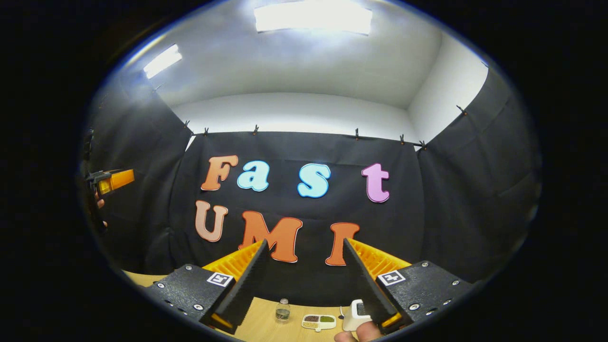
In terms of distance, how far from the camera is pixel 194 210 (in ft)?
2.270

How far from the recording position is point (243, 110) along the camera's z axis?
166.0 cm

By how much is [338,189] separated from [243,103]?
183.5 cm

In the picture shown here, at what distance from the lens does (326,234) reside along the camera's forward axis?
2.065 feet

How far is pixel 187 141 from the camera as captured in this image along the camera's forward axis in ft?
2.675

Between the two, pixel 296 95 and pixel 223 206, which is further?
pixel 296 95

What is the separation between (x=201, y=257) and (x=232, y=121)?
1.617 m

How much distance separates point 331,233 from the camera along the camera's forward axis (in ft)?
2.077

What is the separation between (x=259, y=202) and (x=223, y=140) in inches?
21.05

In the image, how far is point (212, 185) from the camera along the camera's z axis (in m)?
0.745

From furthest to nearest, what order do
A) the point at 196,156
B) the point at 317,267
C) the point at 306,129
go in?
the point at 306,129, the point at 196,156, the point at 317,267

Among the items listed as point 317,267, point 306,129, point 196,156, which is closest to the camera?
point 317,267

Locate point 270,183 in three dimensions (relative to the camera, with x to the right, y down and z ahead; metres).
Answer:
(-0.174, 0.051, 0.753)

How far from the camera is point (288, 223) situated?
64.7cm

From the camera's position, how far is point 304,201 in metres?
0.706

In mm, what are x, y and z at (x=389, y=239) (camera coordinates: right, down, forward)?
(421, 365, 610)

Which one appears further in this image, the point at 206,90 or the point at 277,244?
the point at 206,90

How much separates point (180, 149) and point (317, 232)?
1041mm

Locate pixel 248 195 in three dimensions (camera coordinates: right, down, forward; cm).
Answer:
(-29.0, 12.3, 73.1)

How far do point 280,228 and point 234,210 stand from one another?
262mm

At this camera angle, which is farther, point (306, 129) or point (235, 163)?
point (306, 129)

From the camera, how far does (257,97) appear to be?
70.53 inches

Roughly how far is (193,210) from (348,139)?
104.7cm
